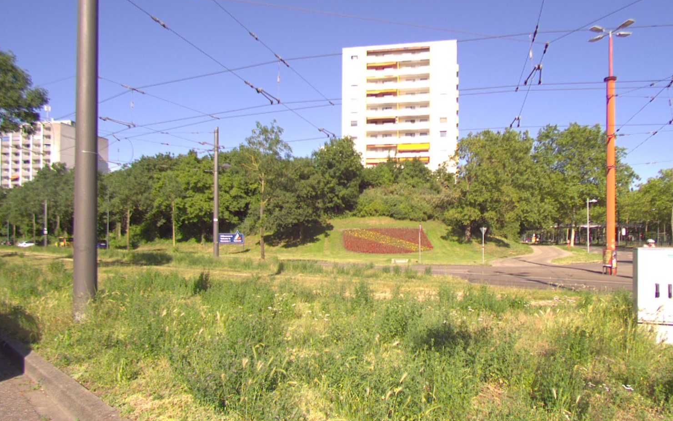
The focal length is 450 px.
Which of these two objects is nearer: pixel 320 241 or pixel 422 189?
pixel 320 241

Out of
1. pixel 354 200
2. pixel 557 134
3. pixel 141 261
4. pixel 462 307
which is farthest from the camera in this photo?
pixel 557 134

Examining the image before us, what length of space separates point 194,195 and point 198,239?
8534mm

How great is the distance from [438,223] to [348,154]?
13177 millimetres

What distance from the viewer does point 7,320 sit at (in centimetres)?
800

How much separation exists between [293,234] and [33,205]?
35.7m

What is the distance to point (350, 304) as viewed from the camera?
33.5ft

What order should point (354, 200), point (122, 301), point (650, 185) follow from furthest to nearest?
point (650, 185) → point (354, 200) → point (122, 301)

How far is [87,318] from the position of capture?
6.82 m

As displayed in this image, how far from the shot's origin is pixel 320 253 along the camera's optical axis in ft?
146

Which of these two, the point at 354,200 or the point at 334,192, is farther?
the point at 354,200

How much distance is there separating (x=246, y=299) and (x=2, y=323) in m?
4.00

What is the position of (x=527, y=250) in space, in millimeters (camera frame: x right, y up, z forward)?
(22823, -4562, 52531)

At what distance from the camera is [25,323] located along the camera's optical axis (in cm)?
682

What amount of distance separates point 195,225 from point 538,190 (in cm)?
5140

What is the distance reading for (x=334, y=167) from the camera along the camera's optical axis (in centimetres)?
5252

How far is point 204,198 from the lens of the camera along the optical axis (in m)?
54.1

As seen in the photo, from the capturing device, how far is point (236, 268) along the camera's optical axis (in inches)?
838

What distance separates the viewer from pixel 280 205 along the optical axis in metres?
43.8

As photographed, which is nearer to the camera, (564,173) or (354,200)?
(354,200)

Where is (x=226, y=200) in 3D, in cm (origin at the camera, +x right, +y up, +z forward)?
(-1293, 112, 5484)

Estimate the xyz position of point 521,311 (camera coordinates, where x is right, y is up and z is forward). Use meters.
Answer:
(3.79, -2.00, 8.98)

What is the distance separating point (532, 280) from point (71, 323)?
17959 mm
